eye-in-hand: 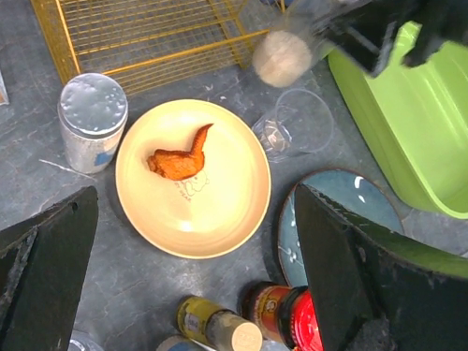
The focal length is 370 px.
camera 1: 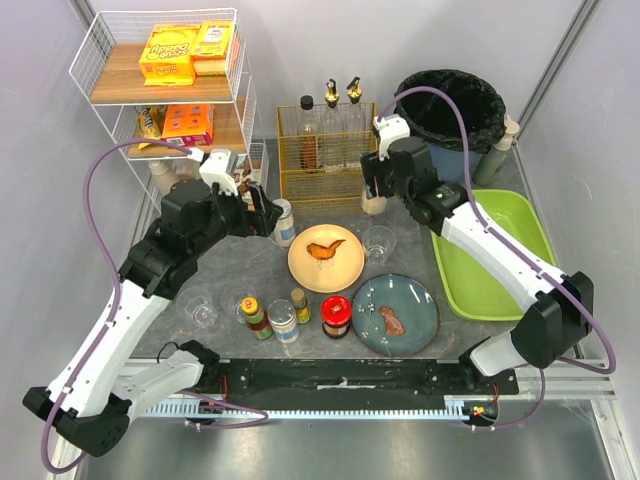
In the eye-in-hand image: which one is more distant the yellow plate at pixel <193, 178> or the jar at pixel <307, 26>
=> The yellow plate
